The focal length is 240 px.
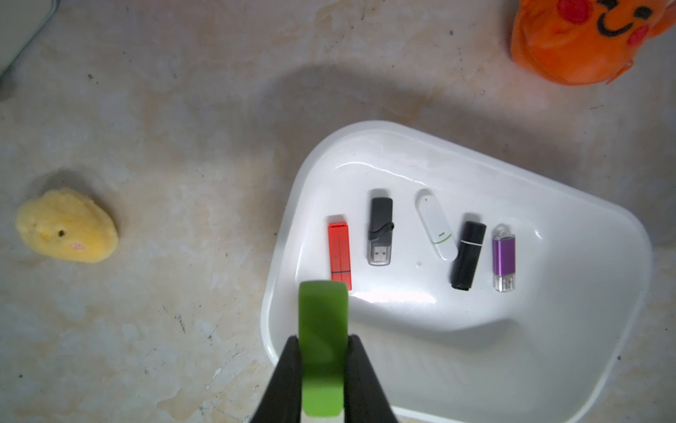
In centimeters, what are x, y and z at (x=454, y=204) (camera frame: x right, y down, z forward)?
(10.7, -0.6, 20.6)

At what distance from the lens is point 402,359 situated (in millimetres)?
204

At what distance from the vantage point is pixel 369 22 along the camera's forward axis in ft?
0.61

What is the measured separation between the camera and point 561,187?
0.463 feet

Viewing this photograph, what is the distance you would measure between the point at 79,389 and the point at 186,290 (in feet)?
0.44

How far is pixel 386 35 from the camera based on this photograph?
0.614 ft

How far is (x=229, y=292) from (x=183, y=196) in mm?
86

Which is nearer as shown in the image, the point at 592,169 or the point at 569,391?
the point at 569,391

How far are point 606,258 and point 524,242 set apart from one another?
0.06m

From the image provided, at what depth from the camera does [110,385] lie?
21.4 centimetres

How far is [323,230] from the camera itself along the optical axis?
7.95 inches

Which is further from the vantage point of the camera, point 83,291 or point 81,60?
point 83,291

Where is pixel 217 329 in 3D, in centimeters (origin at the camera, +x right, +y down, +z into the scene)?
(-10.3, 9.9, 21.2)

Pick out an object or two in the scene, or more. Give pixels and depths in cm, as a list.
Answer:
- green usb flash drive [321,311]: 8.1 cm

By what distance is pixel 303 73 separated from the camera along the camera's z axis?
0.616 feet

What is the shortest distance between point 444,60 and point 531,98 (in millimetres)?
82

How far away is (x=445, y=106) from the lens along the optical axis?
0.20 m

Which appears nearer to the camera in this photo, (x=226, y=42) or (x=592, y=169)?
(x=226, y=42)
